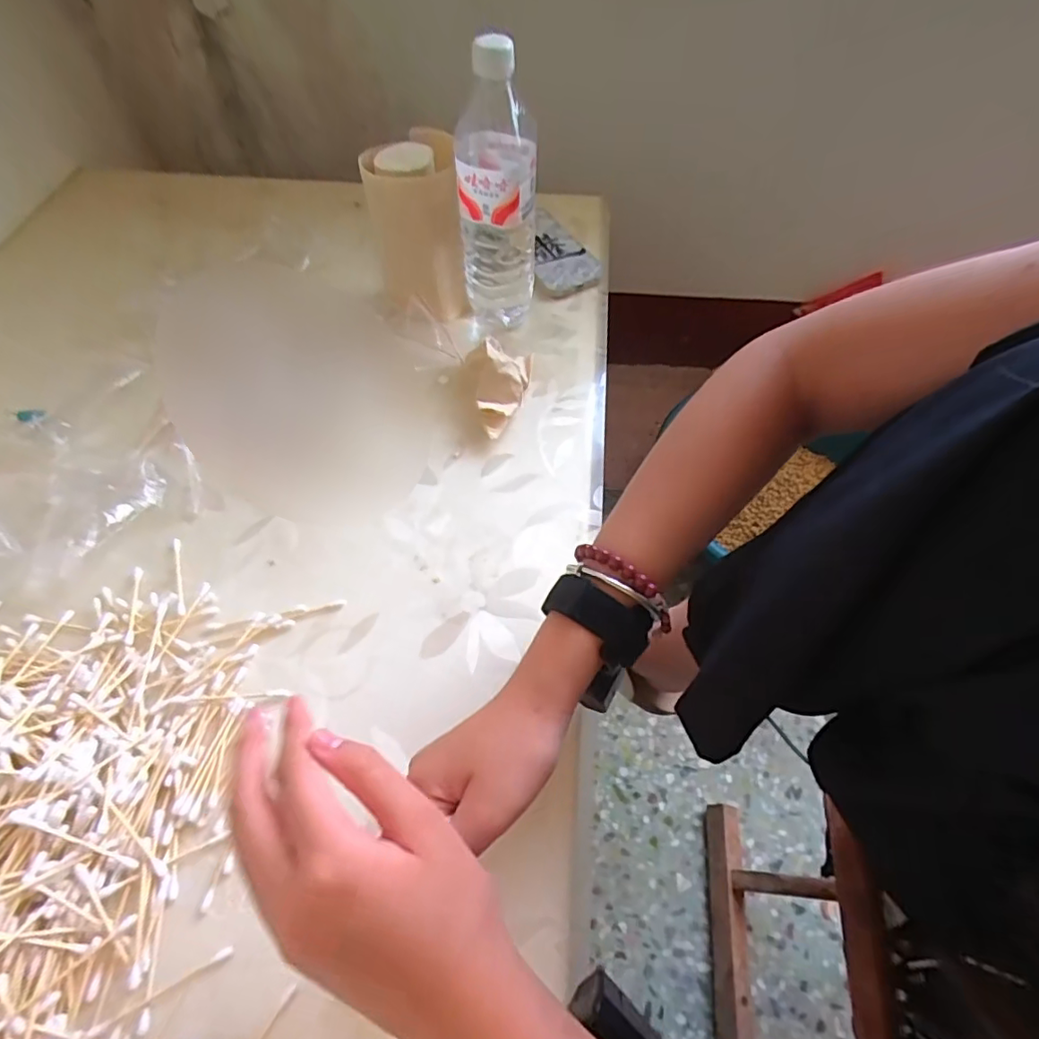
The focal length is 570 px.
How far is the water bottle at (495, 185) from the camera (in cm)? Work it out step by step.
Endpoints: (493, 32), (493, 333)
True span ≈ 24.7 cm
Span in the image = 333 − 32 = 301 px
Depth = focal length × true span ÷ span in the image = 570 × 24.7 ÷ 301 = 46.8 cm
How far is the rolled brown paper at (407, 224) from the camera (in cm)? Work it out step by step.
Endpoints: (418, 127), (436, 320)
True span ≈ 17.4 cm
Span in the image = √((436 − 418)² + (320 − 127)²) = 194 px
Depth = focal length × true span ÷ span in the image = 570 × 17.4 ÷ 194 = 51.1 cm
